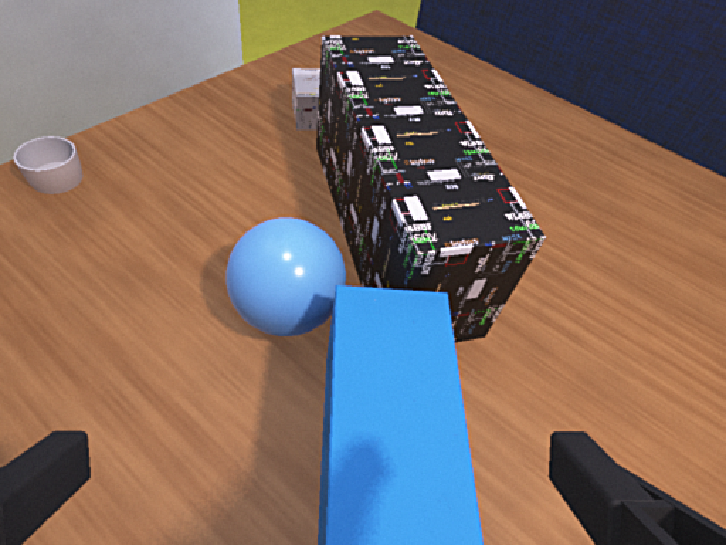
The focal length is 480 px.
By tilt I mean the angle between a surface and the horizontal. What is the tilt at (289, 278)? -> 39°
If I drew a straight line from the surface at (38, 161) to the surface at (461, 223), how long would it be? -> 12.1 inches
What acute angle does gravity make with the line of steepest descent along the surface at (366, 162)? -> 0°
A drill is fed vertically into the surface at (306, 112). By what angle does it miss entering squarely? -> 90°
